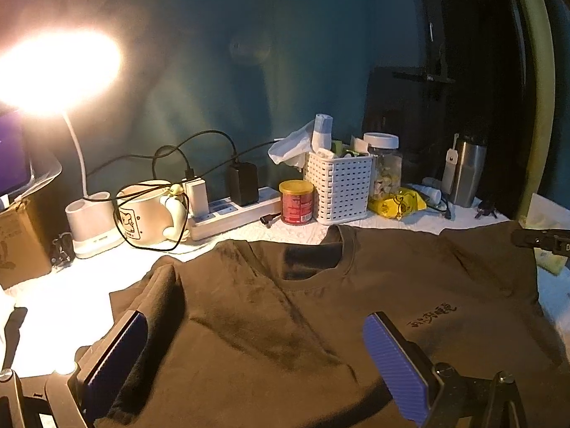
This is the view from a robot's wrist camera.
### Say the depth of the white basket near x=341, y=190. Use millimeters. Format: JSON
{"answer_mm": 388}

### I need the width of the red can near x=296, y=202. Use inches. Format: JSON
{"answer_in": 2.0}

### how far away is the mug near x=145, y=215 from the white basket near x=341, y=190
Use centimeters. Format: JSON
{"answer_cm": 30.9}

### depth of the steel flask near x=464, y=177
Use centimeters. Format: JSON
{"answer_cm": 40.8}

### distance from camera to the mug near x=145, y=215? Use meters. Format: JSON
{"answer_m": 0.367}

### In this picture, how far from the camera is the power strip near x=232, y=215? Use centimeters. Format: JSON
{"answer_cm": 41.5}

